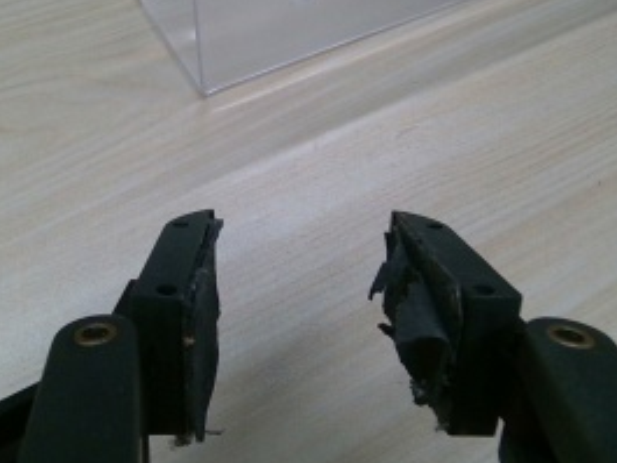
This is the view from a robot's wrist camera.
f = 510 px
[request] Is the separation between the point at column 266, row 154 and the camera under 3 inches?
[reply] no
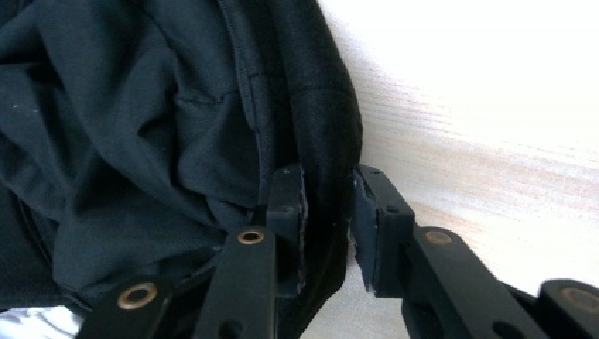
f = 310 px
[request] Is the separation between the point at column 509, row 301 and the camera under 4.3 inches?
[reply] yes
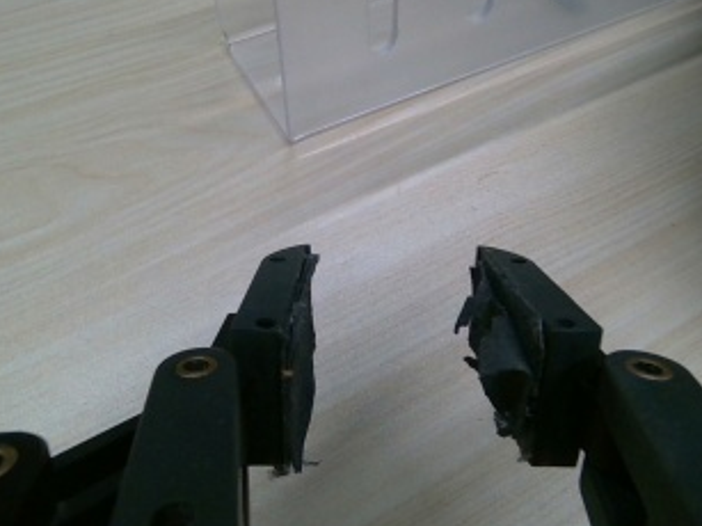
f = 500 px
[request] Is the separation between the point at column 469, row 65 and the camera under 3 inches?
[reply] no
